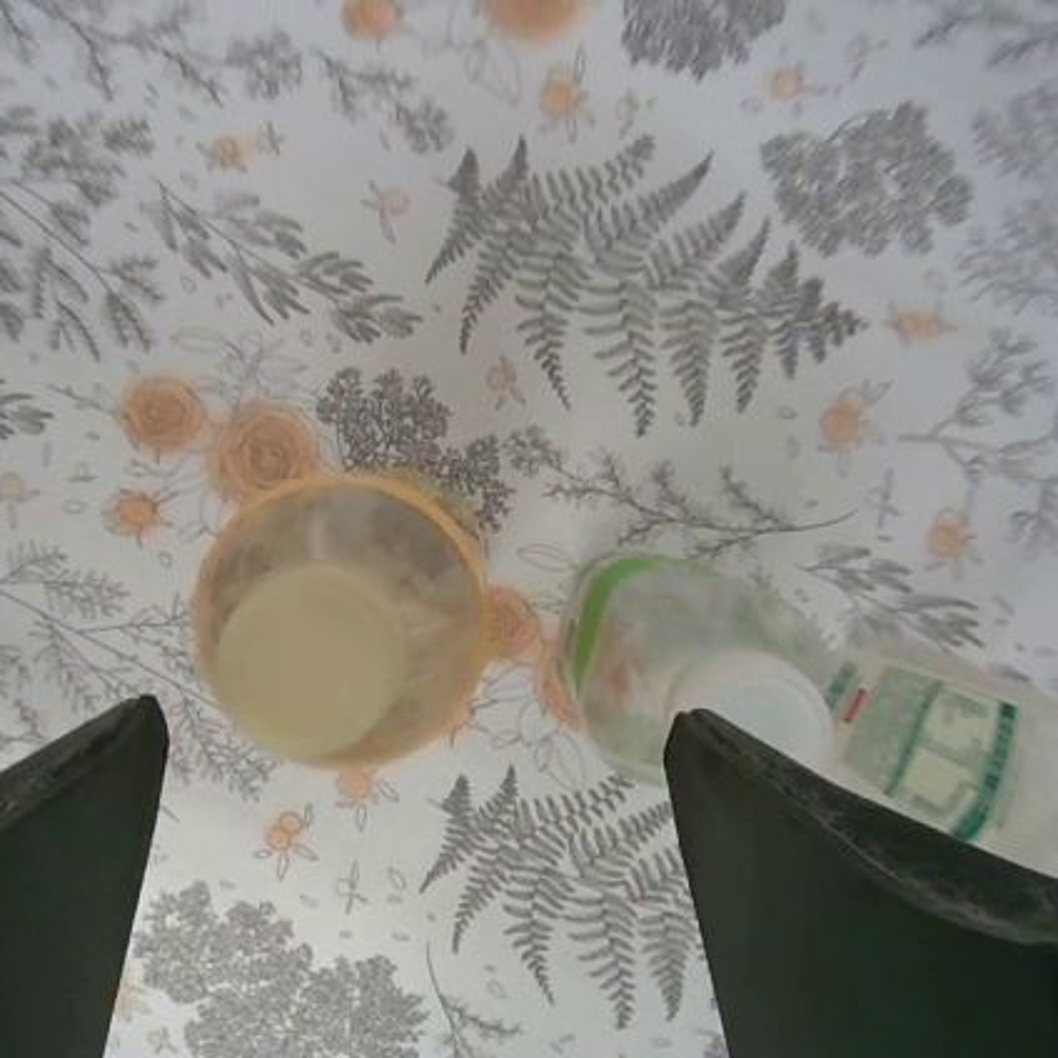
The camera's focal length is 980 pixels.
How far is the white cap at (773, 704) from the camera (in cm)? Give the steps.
True span: about 3.3 cm
Endpoints: (686, 672), (831, 726)
Apparent span = sqrt((831 - 686)^2 + (726 - 672)^2) = 155 px
Distance = focal length * true span / apparent span = 980 * 3.3 / 155 = 20.9 cm
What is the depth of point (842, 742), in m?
0.33
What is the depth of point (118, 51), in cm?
35.3
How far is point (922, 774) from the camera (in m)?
0.28
